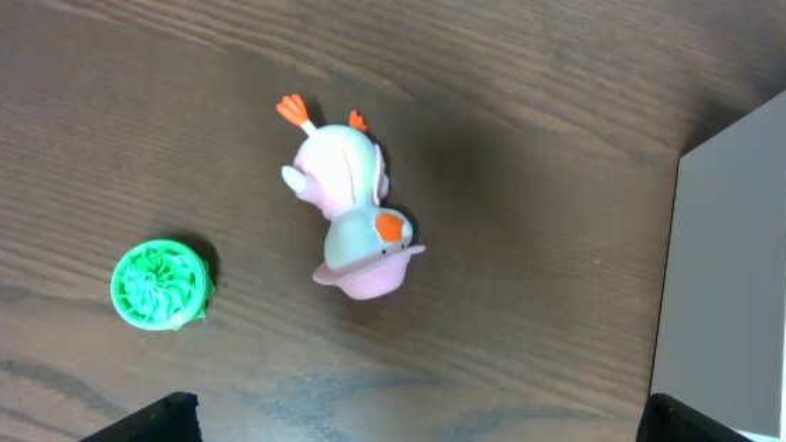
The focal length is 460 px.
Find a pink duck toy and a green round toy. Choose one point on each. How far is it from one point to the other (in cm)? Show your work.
Pink duck toy: at (334, 177), depth ≈ 26.0 cm
Green round toy: at (162, 285), depth ≈ 25.7 cm
Offset across the image ≈ 11.4 cm
Depth offset = 26.0 − 25.7 = 0.3 cm
Straight-line distance = √(offset across the image² + depth offset²) = √(11.4² + 0.3²) = 11.4 cm
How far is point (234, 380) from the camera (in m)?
0.276
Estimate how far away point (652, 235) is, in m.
0.323
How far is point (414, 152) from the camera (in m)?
0.319
